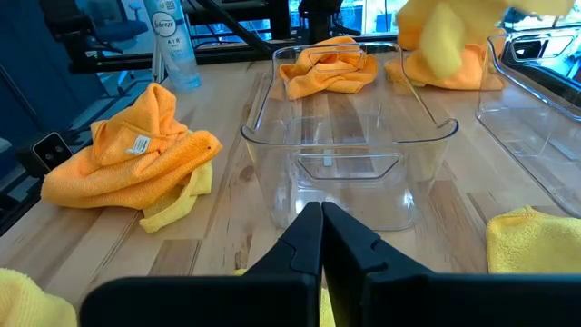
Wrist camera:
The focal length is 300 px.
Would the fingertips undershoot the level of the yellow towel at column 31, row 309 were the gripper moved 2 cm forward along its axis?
Yes
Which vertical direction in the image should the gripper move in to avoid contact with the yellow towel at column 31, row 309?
up
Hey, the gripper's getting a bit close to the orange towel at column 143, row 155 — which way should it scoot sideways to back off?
right
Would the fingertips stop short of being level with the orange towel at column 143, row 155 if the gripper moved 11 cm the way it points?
Yes
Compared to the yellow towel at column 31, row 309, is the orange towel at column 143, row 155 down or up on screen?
up
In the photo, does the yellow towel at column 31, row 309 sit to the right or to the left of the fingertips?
left
